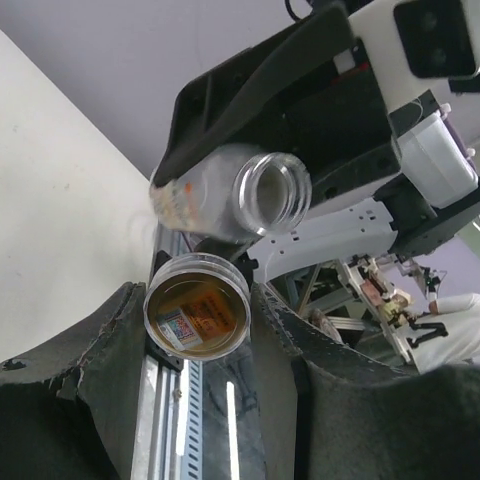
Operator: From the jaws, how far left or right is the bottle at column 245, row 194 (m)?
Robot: 0.020 metres to the right.
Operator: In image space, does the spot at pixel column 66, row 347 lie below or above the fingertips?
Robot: Below.
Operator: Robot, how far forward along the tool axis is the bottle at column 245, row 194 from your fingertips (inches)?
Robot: Roughly 1.9 inches.
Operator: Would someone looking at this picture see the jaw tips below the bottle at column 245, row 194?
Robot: Yes.
